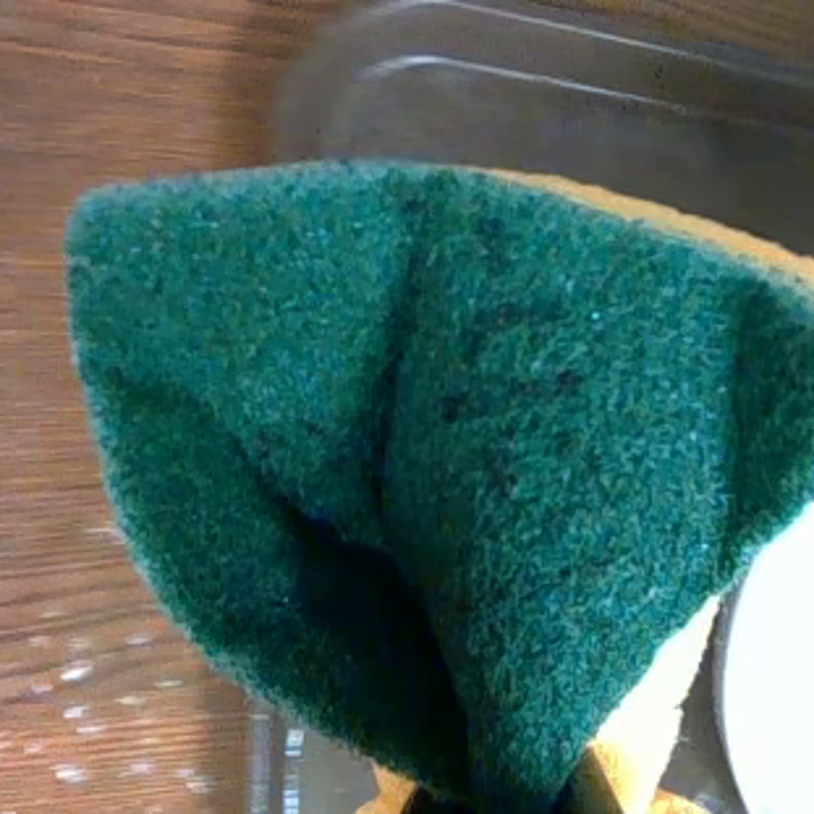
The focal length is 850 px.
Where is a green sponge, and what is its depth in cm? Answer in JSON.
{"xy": [480, 393], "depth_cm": 7.7}
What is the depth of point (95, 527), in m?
0.230
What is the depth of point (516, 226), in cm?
7.8
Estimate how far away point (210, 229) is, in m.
0.077
